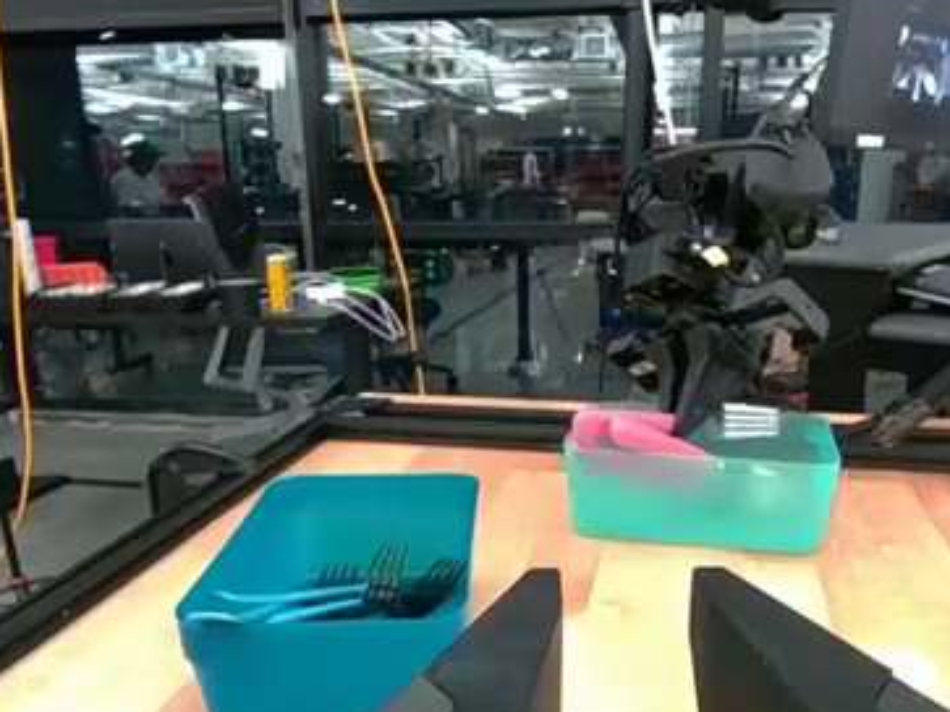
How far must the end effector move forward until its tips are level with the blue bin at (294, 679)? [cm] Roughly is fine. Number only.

21

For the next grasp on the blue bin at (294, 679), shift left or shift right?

left

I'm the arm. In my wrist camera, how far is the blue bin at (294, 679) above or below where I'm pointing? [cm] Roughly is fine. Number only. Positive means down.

16

